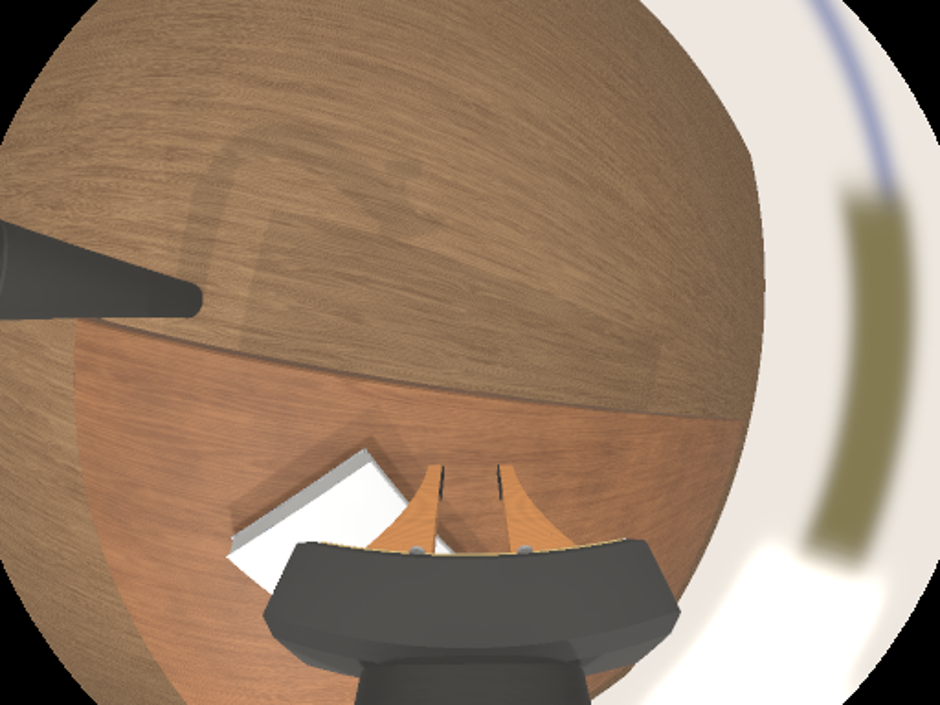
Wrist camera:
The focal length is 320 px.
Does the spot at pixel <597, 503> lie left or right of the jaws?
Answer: Right.
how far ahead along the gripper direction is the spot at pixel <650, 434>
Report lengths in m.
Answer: Looks like 0.234 m.
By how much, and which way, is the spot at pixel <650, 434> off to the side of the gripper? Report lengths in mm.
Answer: It's 273 mm right.
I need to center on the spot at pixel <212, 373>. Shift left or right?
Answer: Left, that's it.
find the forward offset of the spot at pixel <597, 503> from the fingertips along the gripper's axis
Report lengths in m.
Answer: Roughly 0.167 m ahead of the tips.
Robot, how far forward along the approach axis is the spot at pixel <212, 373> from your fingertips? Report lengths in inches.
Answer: About 1.3 in along the axis.
